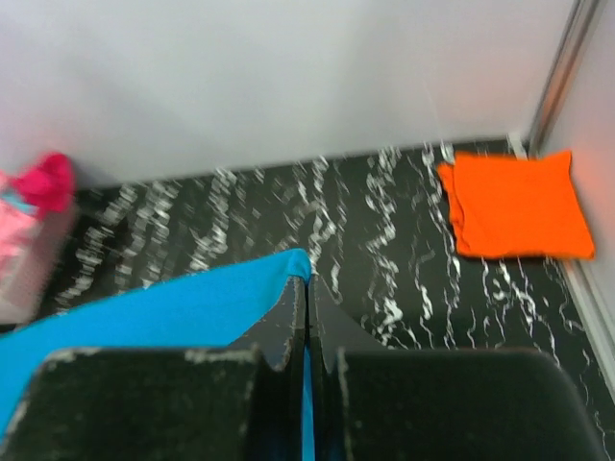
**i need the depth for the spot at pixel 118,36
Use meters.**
0.591

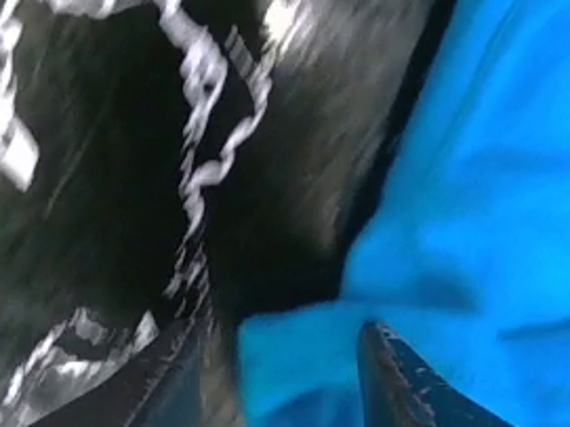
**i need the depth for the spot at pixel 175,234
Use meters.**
0.144

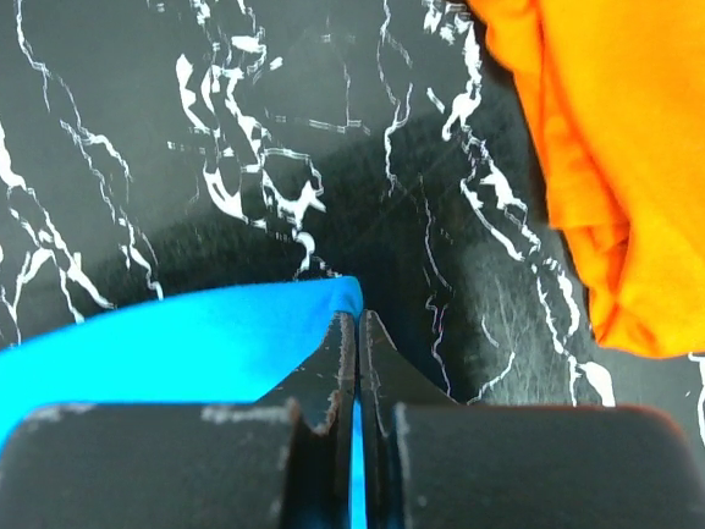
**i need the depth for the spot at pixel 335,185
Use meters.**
0.220

